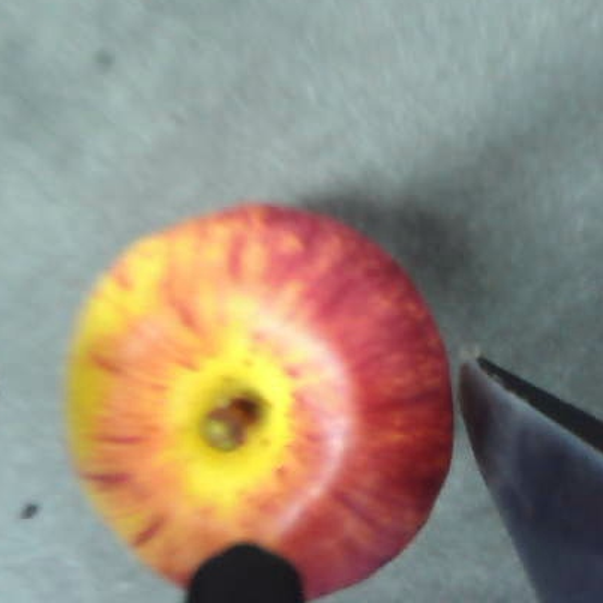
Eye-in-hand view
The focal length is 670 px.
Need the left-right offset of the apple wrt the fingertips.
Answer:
Right: 3 mm.
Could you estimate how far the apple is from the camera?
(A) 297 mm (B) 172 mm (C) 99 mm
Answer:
C
